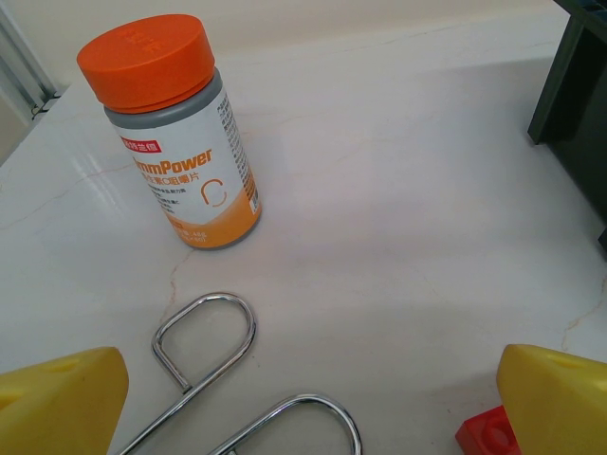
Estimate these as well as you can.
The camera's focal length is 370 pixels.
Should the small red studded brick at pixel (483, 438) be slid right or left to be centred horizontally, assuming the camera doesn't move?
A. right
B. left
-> B.
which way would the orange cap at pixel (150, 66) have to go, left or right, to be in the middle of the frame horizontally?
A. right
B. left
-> A.
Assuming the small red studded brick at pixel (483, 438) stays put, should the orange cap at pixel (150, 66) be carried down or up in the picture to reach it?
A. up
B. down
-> B.
